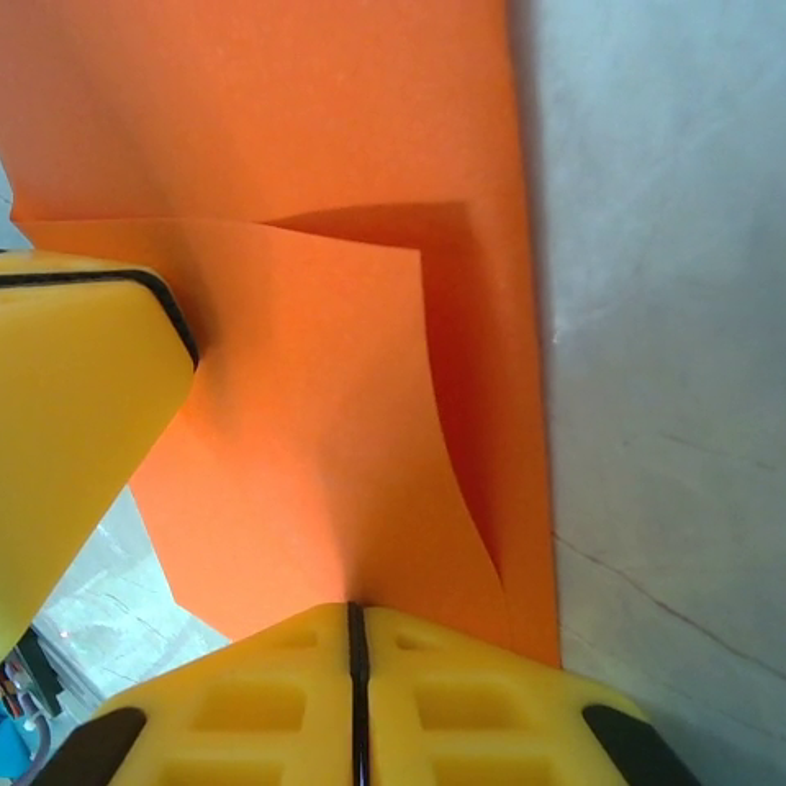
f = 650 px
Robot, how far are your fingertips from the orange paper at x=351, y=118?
approx. 7.0cm
